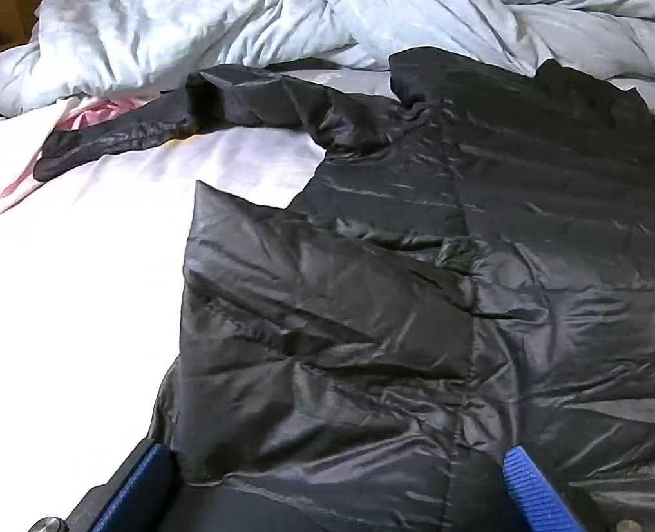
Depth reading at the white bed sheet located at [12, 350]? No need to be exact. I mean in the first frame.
6 in.
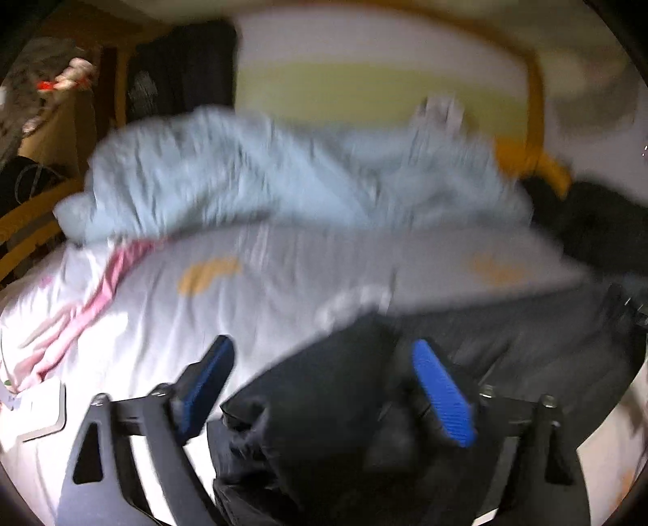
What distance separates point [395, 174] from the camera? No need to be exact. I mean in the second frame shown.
24 in.
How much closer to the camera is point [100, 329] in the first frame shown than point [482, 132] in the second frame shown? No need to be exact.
27 in.
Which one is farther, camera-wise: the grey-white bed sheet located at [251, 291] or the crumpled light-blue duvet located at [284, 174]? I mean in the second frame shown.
The crumpled light-blue duvet.
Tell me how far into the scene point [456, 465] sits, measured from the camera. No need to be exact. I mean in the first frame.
4 in.
